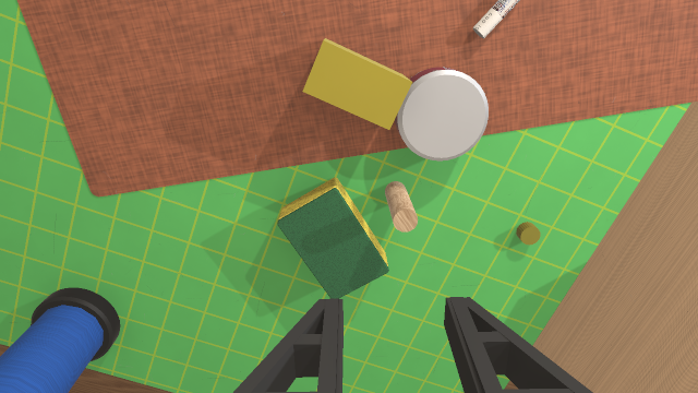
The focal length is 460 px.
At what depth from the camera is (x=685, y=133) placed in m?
0.798

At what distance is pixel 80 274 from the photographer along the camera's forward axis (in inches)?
20.05

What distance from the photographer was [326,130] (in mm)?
457

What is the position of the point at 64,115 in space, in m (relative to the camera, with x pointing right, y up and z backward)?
(-0.278, 0.080, -0.446)

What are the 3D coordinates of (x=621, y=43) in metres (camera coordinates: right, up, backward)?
(0.259, 0.146, -0.434)

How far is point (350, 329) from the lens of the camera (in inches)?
21.39

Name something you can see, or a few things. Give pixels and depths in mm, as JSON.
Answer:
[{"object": "cylinder", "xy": [400, 206], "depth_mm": 413}, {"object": "can", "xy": [442, 114], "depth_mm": 418}, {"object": "battery", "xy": [494, 16], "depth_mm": 409}, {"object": "block", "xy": [357, 84], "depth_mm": 382}, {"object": "cap", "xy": [528, 233], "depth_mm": 489}, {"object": "sponge", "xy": [333, 239], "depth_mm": 457}]

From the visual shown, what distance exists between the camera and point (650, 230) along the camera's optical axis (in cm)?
79.6

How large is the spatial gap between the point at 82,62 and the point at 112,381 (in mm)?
1368

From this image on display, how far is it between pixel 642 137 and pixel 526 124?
0.124m

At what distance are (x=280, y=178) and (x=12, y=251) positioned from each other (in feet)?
1.009

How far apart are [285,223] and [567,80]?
31.0 cm

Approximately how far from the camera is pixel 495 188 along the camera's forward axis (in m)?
0.484

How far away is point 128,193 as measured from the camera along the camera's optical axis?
477 mm

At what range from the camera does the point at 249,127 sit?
45.4 cm

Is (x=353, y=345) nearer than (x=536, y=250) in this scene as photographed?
No

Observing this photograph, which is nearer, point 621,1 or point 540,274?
point 621,1

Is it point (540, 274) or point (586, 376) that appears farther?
point (586, 376)
